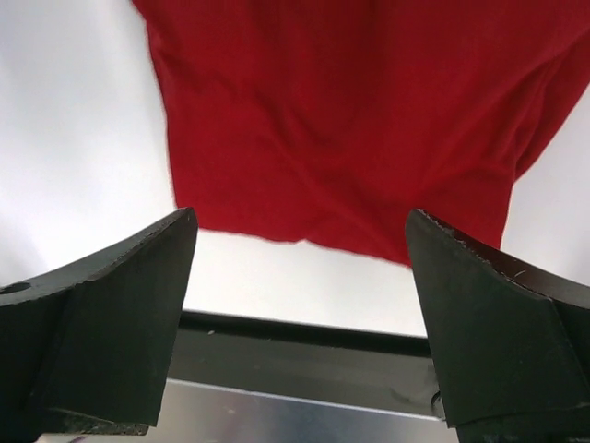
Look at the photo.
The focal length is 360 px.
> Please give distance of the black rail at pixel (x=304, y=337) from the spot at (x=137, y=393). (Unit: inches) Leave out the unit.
11
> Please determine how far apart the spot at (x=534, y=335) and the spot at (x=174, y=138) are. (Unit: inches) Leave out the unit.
10
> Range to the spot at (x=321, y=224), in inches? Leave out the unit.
10
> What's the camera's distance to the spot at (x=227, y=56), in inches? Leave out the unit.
9
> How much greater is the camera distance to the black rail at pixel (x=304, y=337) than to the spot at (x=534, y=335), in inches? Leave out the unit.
12
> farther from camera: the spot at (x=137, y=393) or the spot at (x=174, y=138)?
spot at (x=174, y=138)
